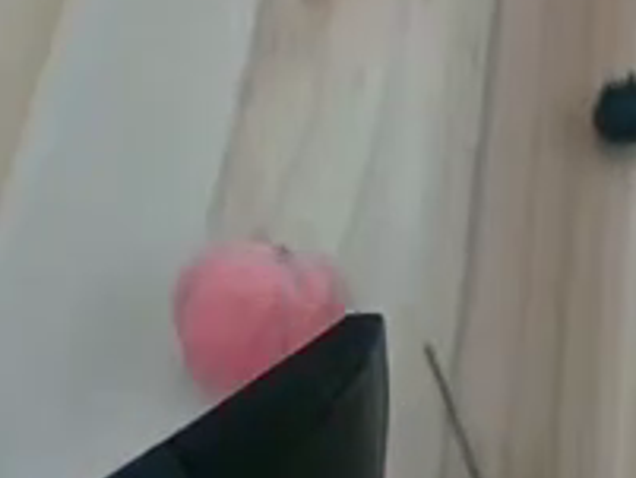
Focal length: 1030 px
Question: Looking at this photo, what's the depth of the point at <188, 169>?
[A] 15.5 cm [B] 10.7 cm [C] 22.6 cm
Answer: C

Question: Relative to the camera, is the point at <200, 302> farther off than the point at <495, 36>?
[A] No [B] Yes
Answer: A

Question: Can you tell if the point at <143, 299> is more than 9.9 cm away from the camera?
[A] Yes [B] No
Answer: A

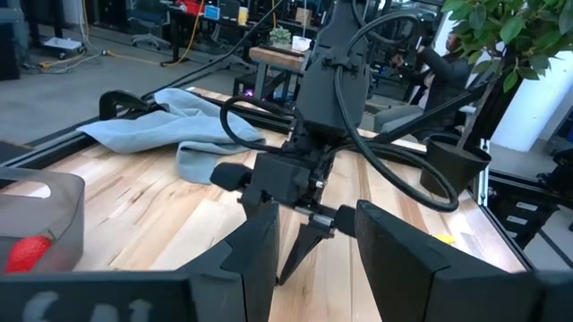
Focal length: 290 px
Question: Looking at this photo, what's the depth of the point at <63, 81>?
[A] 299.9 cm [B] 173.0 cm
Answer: A

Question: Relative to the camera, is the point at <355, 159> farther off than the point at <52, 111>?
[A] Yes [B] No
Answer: B

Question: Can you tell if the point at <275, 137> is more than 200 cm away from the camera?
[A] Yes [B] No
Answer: B

